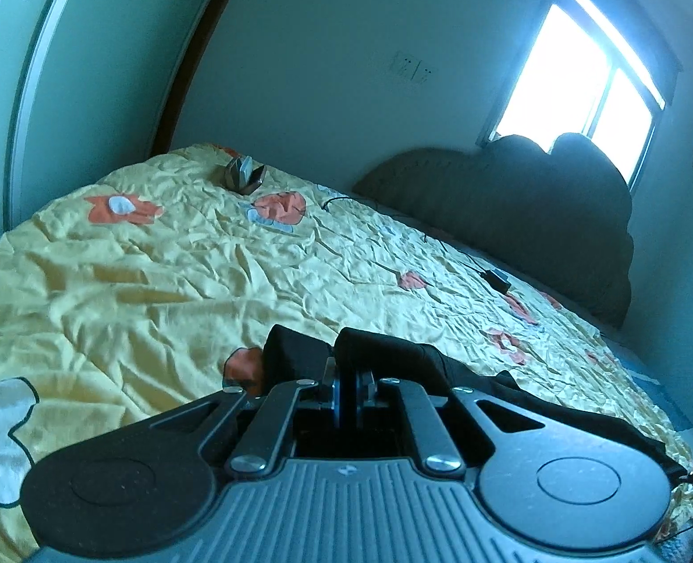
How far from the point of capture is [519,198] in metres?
1.277

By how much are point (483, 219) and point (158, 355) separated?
53.24 inches

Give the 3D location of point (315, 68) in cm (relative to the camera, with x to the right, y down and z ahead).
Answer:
(-11.2, -76.3, 101.3)

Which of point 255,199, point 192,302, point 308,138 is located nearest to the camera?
point 192,302

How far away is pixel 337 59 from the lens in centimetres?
100.6

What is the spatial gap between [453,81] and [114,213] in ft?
4.118

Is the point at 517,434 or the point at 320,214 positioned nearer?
the point at 517,434

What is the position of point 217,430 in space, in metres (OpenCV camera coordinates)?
(-0.031, 0.035, 0.069)

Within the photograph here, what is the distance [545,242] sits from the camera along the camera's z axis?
4.545 feet

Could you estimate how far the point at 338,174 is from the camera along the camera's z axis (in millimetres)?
1202

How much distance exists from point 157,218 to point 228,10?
1.073 metres

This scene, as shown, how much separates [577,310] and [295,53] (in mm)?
1852

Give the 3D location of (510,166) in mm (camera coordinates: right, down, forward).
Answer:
(687, -485, 1216)

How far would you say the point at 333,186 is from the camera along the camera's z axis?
1.216 metres

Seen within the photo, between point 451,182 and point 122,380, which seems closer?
point 122,380

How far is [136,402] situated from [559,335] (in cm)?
84.2

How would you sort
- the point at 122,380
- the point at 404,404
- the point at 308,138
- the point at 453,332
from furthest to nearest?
the point at 308,138
the point at 453,332
the point at 122,380
the point at 404,404

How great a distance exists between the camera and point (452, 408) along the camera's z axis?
85 mm

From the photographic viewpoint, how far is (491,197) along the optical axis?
4.152 ft

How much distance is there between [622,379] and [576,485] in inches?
39.37

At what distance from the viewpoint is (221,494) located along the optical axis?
0.156 ft

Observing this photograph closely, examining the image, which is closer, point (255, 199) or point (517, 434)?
point (517, 434)

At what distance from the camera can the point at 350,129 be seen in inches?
44.56
